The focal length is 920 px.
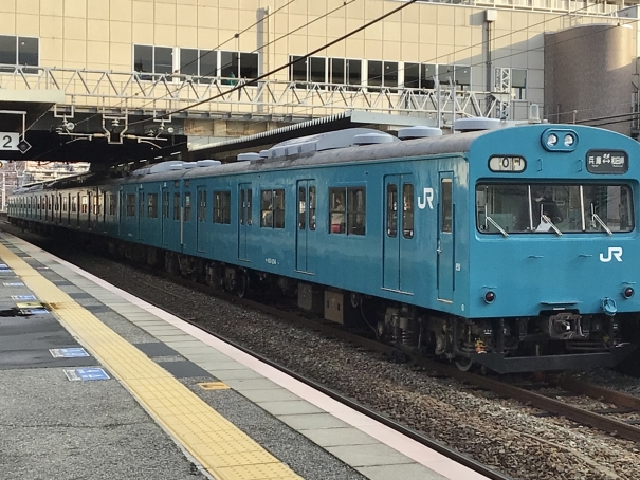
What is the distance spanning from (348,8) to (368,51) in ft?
8.27

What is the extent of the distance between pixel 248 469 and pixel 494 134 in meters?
5.23

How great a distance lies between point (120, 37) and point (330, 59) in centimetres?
887

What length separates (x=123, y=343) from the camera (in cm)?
1023

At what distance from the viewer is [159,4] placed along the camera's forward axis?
1498 inches

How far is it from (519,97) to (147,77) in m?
17.4

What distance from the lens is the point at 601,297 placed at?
9980mm

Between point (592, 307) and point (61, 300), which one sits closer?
point (592, 307)

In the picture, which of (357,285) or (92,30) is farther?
(92,30)

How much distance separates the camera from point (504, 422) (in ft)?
27.7

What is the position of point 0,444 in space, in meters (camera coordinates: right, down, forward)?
(-2.09, 1.34, 6.08)

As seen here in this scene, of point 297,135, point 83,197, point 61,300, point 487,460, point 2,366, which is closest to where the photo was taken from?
point 487,460

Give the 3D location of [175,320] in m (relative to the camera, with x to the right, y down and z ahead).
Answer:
(-1.91, 1.07, 12.20)

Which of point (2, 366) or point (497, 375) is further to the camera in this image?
point (497, 375)

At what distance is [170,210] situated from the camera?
22780mm

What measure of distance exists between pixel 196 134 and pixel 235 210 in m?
13.8

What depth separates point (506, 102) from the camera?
3116cm

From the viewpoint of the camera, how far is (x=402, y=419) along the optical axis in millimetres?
8726

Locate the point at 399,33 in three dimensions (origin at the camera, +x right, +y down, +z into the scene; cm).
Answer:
(354, -922, 4115)

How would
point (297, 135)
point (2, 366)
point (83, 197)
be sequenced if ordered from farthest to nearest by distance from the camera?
point (83, 197) → point (297, 135) → point (2, 366)

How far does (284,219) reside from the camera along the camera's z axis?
1488cm

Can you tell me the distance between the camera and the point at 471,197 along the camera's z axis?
9.43 m

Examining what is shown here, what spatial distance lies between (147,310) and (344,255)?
3005mm
